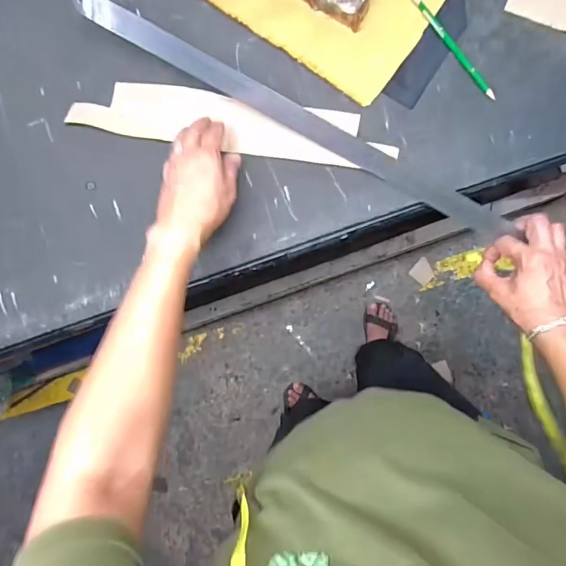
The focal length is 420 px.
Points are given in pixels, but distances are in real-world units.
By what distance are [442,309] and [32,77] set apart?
47.09 inches

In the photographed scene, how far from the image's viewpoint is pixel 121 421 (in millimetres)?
340

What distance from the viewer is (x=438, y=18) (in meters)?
0.533

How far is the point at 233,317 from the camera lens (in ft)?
4.655

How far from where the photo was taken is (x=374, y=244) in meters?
1.215

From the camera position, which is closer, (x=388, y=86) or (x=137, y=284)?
(x=137, y=284)

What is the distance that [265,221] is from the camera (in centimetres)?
53.8

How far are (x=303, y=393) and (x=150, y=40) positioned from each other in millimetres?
1058

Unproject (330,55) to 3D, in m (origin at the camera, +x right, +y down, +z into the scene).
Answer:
(0.062, -0.280, 0.539)

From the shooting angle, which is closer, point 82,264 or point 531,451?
point 531,451

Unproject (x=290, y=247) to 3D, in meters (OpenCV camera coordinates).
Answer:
(0.012, -0.043, 0.539)

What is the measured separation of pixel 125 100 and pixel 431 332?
3.671 feet

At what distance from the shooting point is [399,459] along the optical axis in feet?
1.082

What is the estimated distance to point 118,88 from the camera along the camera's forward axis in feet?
1.915

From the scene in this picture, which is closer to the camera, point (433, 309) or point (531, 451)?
point (531, 451)

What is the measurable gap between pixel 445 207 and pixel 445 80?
0.157 metres

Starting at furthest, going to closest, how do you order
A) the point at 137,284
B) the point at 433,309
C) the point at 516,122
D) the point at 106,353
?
the point at 433,309 → the point at 516,122 → the point at 137,284 → the point at 106,353

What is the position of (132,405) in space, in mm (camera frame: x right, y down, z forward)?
(-123, 103, 350)

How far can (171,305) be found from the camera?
0.400 m

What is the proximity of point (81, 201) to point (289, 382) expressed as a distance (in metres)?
0.977

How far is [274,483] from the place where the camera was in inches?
14.44

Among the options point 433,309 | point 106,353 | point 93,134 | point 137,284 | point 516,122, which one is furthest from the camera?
point 433,309

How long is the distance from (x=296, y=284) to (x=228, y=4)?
78.6 centimetres
